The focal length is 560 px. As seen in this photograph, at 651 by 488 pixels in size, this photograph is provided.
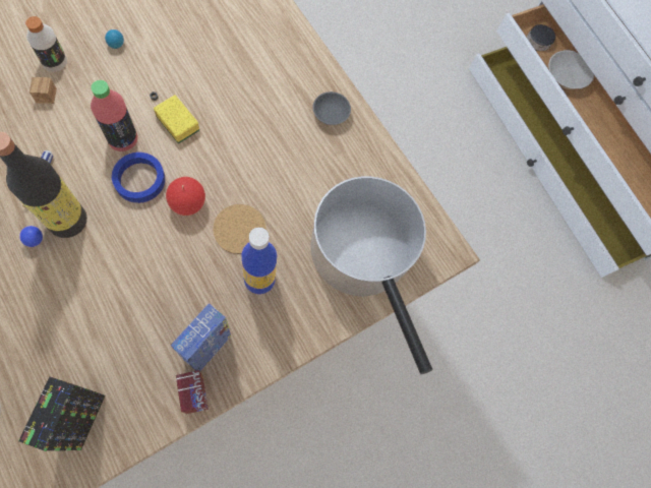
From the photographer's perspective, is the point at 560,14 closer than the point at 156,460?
No

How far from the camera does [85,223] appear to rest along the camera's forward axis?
1.062 metres

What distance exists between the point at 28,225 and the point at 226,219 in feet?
1.249

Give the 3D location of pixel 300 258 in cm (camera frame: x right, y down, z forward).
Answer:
(-4.9, 2.9, 108.7)

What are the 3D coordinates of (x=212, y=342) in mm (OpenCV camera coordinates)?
(-186, 161, 906)

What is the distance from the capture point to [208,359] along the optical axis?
977 millimetres

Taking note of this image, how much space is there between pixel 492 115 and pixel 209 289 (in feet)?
4.523

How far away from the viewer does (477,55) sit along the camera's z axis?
6.544 ft

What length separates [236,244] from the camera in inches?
42.46

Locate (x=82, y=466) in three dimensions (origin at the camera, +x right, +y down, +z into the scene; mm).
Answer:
(-409, 375, 920)

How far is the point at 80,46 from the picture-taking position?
3.934ft

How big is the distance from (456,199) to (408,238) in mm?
846

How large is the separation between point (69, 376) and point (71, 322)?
9.7 cm

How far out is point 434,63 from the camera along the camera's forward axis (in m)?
2.073

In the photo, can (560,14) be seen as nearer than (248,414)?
No

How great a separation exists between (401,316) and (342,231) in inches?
9.62

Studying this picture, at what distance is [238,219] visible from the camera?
43.18 inches

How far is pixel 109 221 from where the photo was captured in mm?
1071

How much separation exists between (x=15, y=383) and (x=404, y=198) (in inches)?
30.32

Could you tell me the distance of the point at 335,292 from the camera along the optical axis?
107.1 cm
